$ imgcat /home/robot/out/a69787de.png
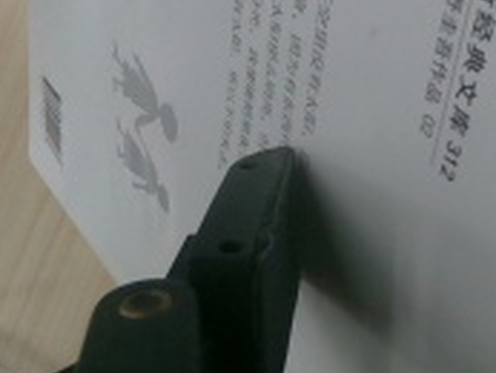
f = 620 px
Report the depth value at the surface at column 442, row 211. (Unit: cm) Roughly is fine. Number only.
8
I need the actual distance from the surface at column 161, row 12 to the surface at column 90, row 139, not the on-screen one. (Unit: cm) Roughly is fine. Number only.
7
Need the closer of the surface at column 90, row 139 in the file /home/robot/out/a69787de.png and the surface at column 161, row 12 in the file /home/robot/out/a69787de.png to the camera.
surface at column 161, row 12 in the file /home/robot/out/a69787de.png
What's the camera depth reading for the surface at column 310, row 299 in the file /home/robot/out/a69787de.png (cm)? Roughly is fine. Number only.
12
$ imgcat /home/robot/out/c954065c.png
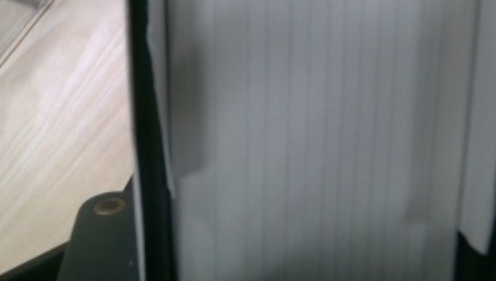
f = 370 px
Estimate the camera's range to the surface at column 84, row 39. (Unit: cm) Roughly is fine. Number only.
25
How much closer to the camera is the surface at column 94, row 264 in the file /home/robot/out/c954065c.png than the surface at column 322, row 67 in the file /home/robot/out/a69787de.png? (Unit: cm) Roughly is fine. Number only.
4
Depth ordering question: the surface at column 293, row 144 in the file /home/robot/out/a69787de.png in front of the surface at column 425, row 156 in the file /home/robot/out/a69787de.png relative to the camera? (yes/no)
No
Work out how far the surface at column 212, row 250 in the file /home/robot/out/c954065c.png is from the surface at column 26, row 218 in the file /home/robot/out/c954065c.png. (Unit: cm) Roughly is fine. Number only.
27
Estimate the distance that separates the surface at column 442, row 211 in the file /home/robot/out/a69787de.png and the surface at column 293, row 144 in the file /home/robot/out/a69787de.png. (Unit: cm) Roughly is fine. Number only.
4
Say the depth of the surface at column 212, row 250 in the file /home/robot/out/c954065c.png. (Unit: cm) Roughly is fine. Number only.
6
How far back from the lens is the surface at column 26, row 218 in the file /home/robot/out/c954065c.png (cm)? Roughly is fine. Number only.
27
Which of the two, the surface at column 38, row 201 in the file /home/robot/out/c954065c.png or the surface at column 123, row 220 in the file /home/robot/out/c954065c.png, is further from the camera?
surface at column 38, row 201 in the file /home/robot/out/c954065c.png
